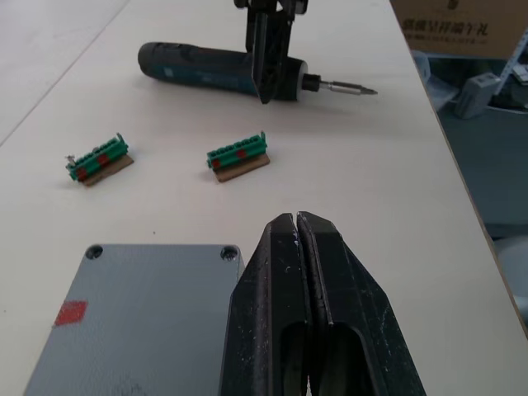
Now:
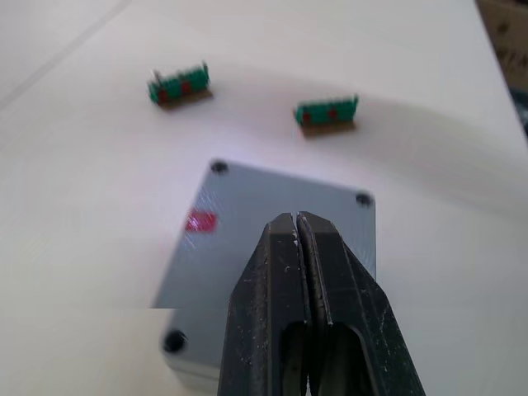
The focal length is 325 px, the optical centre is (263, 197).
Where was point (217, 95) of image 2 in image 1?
[137, 159]
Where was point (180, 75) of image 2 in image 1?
[95, 151]
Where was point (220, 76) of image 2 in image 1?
[138, 141]
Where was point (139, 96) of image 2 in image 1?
[59, 178]
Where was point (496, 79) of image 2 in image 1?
[412, 73]
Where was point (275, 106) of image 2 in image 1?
[190, 156]
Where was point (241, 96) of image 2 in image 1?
[157, 154]
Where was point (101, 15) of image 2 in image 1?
[25, 103]
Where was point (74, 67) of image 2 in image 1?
out of view
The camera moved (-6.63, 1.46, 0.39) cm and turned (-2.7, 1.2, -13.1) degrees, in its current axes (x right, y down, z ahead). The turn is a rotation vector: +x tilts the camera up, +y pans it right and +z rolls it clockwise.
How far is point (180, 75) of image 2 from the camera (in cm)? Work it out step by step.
Match in image 1: (95, 151)
Lens distortion: small
Corrected for the turn = (95, 151) rotated by (2.7, -1.2, 13.1) degrees = (101, 96)
Shift in x = 101 − 180 = -79 px
Pixels from centre = 101 − 263 = -162 px
Depth = (focal length × move right − pixels from centre × move ahead) / shift = (325 × (-6.63) − (-162) × 0.39) / (-79) = (-2154.75 − (-63.18)) / (-79) = -2091.57 / (-79) = 26.5 cm
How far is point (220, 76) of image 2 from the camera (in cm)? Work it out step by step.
Match in image 1: (138, 141)
Lens distortion: small
Corrected for the turn = (138, 141) rotated by (2.7, -1.2, 13.1) degrees = (147, 96)
Shift in x = 147 − 220 = -73 px
Pixels from centre = 147 − 263 = -116 px
Depth = (focal length × move right − pixels from centre × move ahead) / shift = (325 × (-6.63) − (-116) × 0.39) / (-73) = (-2154.75 − (-45.24)) / (-73) = -2109.51 / (-73) = 28.9 cm
